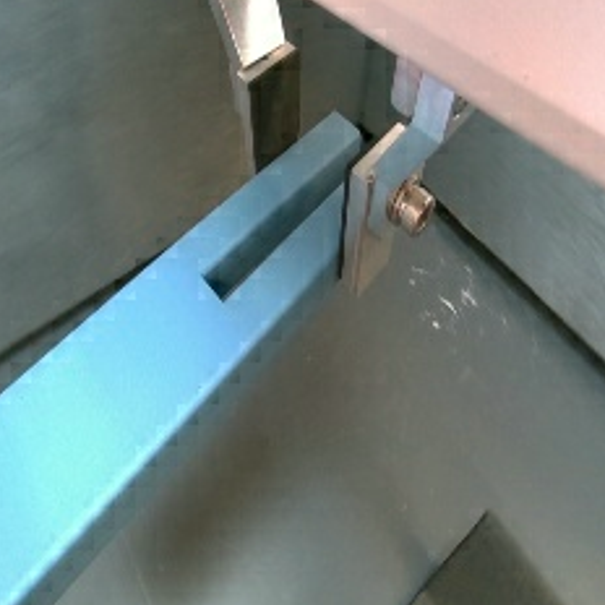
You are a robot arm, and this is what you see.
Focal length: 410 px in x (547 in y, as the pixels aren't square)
Prompt: Check whether the distance from the camera to point (32, 194) exceeds 0.1 meters. Answer yes or no.
Response: yes

Prompt: Check whether the distance from the camera to point (423, 147) exceeds 0.075 meters. Answer yes or no.
Response: yes

Prompt: Check whether the distance from the camera to point (243, 428) exceeds 0.09 meters. Answer yes or no.
Response: yes

Prompt: Check whether the distance from the camera to point (222, 121) exceeds 0.37 meters. Answer yes or no.
Response: no

